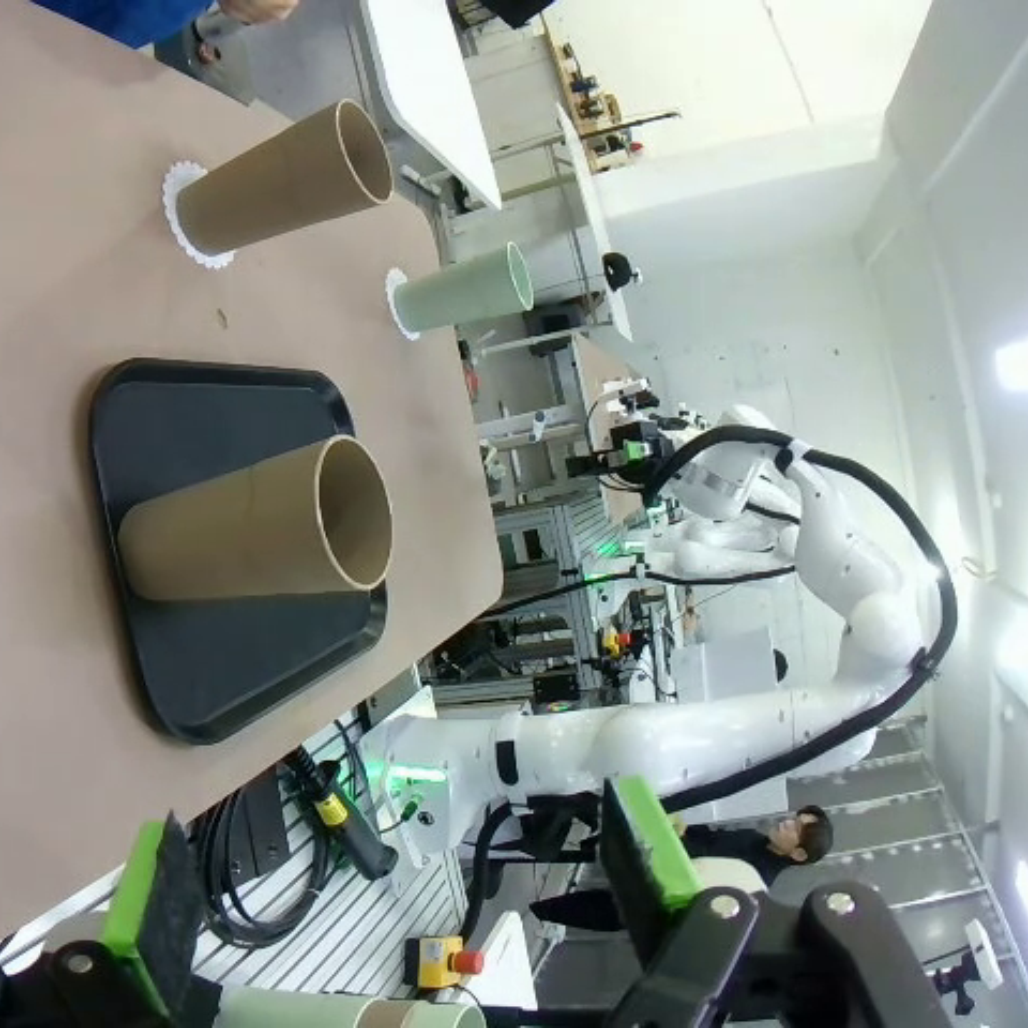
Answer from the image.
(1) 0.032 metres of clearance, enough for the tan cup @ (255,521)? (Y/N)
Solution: N
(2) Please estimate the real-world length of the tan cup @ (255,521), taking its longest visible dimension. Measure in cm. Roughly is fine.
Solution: ~17 centimetres
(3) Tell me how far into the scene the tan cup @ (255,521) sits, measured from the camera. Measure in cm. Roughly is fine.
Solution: ~41 centimetres
